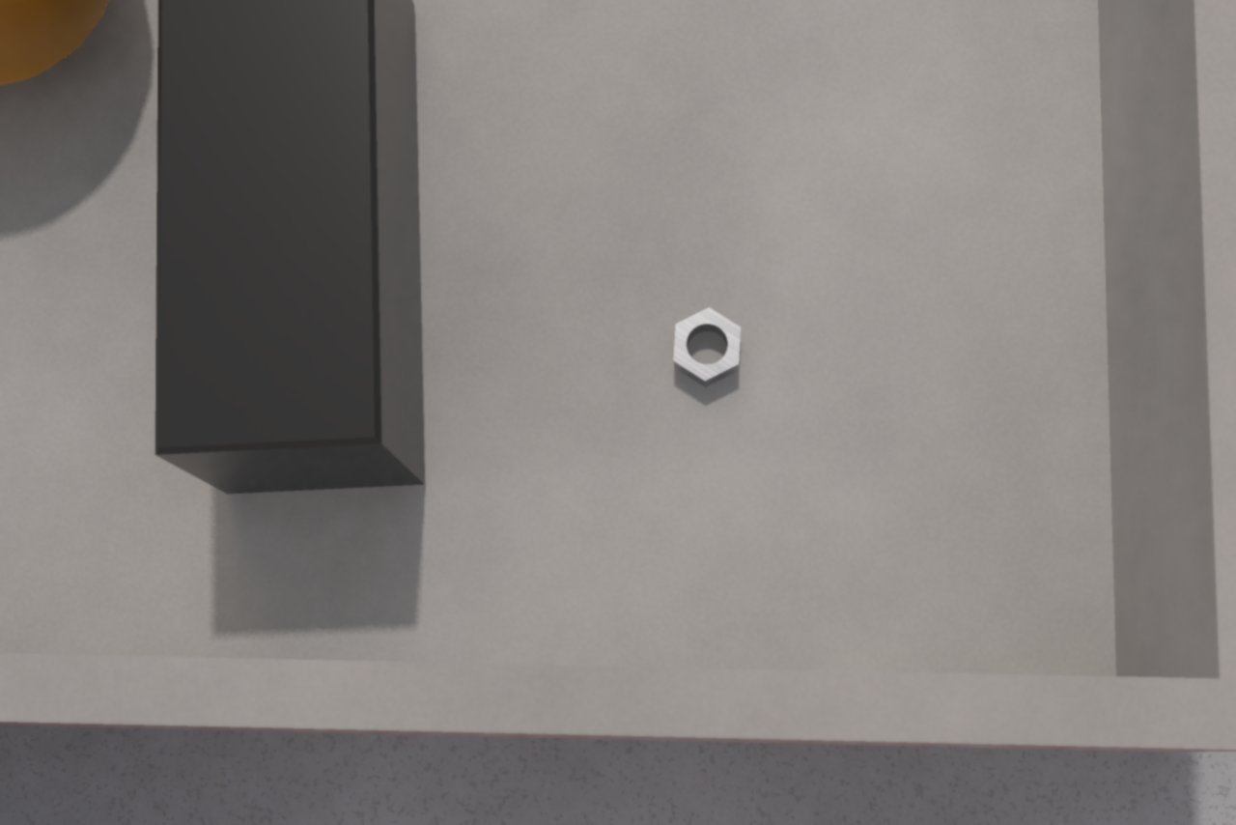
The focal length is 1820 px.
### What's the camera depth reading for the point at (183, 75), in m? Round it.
Approximately 0.33 meters.

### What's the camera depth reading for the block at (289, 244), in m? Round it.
Approximately 0.32 meters.

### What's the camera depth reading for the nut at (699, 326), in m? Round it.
Approximately 0.36 meters.

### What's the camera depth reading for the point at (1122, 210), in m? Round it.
Approximately 0.35 meters.

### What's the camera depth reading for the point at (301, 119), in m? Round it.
Approximately 0.33 meters.

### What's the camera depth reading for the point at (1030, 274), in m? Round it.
Approximately 0.36 meters.

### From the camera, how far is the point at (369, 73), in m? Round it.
Approximately 0.33 meters.

